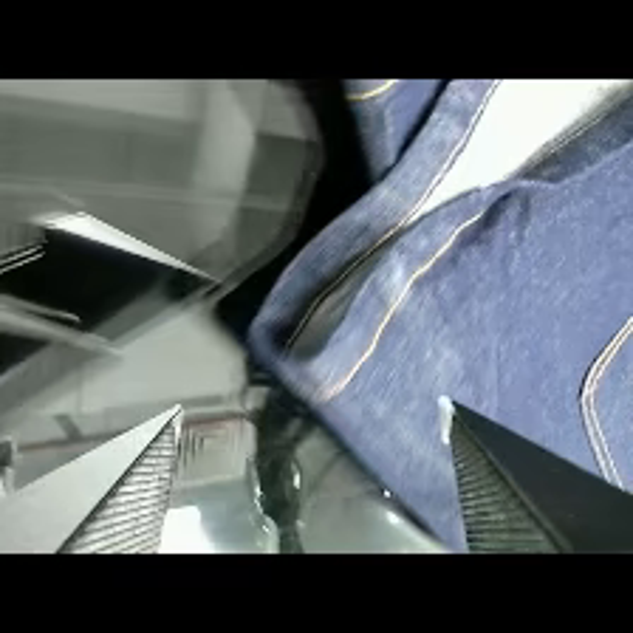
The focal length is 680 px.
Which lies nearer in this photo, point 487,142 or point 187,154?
point 187,154

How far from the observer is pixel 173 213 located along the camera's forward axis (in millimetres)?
168

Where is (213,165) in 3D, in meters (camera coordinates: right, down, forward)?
(-0.020, -0.041, 0.170)

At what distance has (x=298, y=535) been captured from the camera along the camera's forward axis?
0.746 ft

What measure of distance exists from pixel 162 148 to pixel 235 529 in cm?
11.7

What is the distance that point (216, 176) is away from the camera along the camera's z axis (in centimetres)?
17.1

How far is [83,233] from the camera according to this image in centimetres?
15.6

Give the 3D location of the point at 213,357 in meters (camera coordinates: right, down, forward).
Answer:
(-0.023, 0.008, 0.187)

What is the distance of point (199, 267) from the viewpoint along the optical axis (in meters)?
0.176

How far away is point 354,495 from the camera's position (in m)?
0.238

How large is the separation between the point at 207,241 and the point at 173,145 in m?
0.026

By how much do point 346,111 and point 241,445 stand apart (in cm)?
10.0

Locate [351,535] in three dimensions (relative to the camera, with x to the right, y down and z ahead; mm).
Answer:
(20, 75, 243)

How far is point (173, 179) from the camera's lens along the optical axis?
165 mm

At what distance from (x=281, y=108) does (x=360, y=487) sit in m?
0.132

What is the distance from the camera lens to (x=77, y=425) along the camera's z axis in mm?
170

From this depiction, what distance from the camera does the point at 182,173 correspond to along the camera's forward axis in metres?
0.166

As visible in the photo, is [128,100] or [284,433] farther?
[284,433]

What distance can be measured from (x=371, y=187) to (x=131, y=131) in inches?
2.96
